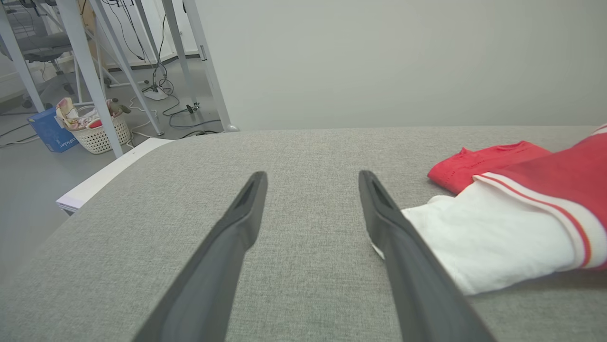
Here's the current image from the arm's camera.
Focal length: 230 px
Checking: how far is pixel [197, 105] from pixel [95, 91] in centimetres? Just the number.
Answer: 72.7
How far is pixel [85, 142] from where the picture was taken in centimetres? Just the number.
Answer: 106.6
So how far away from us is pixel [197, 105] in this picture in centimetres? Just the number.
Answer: 150.4
